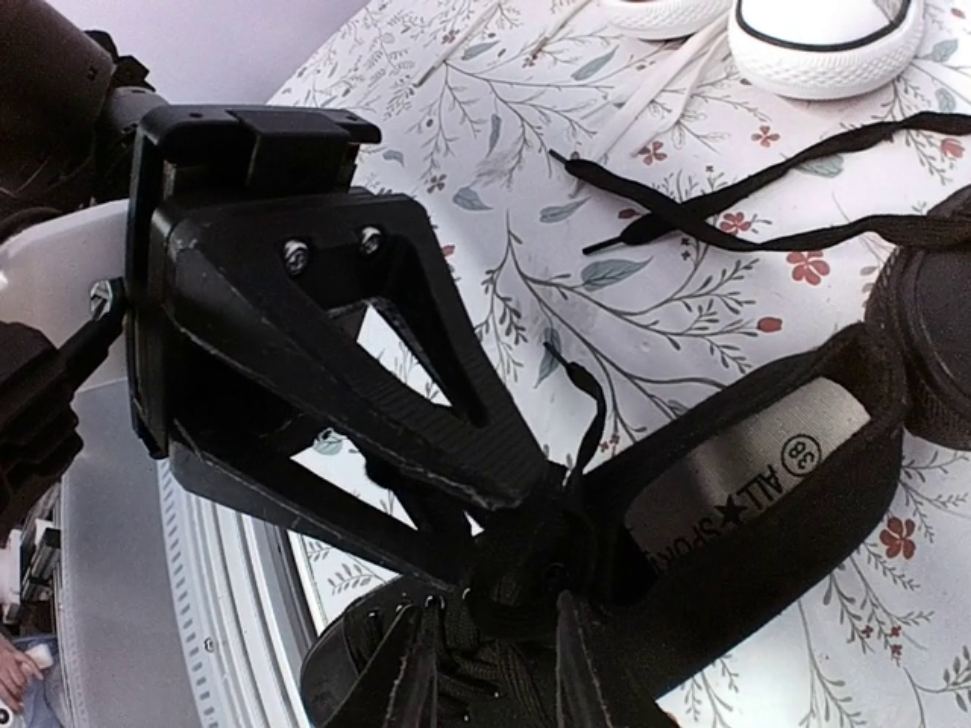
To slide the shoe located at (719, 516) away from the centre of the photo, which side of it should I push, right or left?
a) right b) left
b)
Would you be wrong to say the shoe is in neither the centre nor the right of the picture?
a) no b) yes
b)
